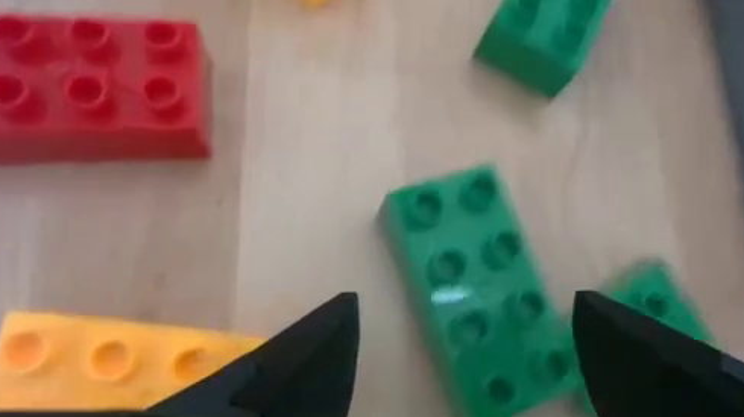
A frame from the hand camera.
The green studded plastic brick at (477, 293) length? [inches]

2.4 in

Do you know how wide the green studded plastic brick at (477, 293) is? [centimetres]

3.3 cm

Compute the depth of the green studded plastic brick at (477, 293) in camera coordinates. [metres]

0.123 m

